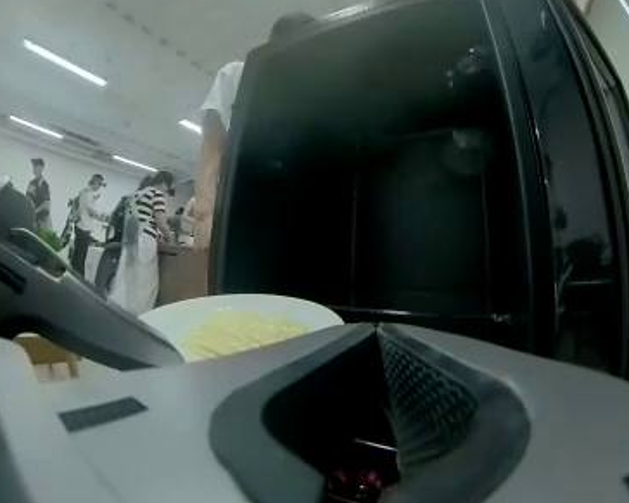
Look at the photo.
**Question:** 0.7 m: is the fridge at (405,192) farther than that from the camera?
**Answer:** No

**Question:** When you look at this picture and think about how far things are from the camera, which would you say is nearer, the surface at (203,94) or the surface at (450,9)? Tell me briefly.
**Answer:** The surface at (450,9) is closer.

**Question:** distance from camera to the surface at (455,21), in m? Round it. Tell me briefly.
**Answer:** 0.19 m or so.

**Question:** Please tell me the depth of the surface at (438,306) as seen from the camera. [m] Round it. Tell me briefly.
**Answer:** Somewhere near 0.46 m.

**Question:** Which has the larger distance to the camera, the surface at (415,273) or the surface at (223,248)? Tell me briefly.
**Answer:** I'd go with the surface at (415,273).

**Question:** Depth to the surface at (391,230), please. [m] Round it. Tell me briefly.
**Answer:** Its depth is about 0.51 m.

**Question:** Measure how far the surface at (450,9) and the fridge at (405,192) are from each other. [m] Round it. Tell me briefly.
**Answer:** The distance is about 0.35 m.

